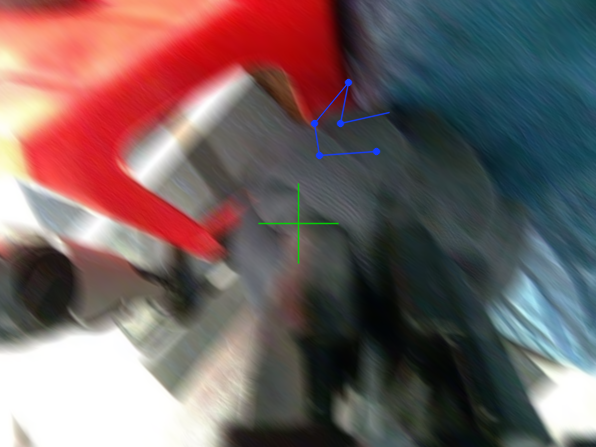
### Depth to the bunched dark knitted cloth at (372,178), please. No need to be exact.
Approx. 9 centimetres.

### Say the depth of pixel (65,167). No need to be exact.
Approx. 27 centimetres.

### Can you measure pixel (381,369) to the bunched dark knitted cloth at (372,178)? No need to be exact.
Approx. 4 centimetres.

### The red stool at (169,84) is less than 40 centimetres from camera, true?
Yes.

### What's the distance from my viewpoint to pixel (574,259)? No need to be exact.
Approx. 21 centimetres.

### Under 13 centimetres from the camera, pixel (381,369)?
Yes.

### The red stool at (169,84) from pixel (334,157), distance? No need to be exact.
Approx. 22 centimetres.

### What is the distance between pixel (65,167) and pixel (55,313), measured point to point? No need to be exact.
Approx. 17 centimetres.

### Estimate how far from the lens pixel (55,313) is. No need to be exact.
Approx. 37 centimetres.

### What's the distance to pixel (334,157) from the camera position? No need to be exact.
Approx. 9 centimetres.

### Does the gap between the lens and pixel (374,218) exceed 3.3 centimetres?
Yes.

